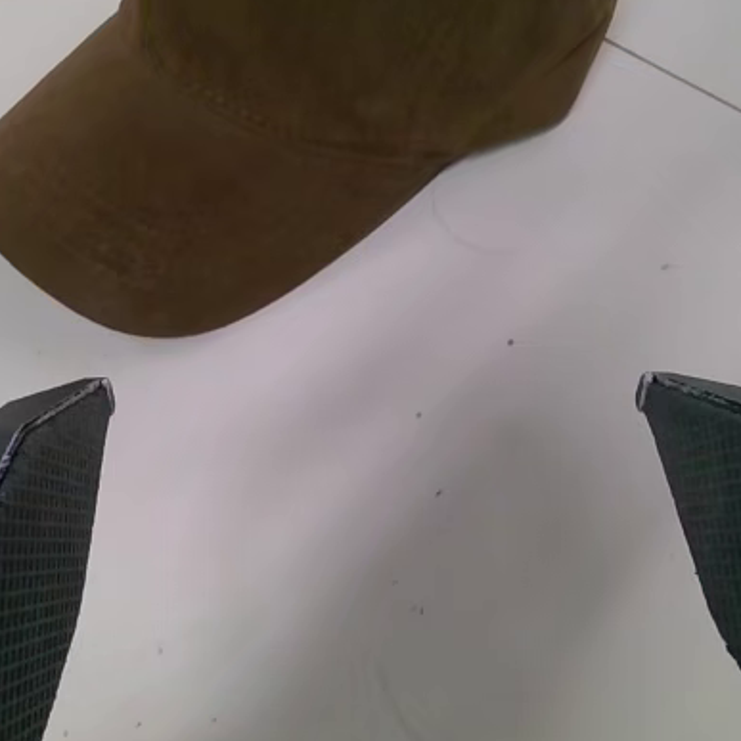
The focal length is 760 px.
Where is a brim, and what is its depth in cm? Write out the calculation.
Position in the image: (165, 219)
Opposite edges: (124, 332), (219, 116)
Size in pixels = sqrt((219 - 124)^2 + (332 - 116)^2) = 236 px
Physical size: about 7.3 cm
Depth = focal length * physical size / size in pixels = 760 * 7.3 / 236 = 23.5 cm
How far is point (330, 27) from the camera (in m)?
0.214
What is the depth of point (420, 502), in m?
0.198
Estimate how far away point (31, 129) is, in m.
0.265
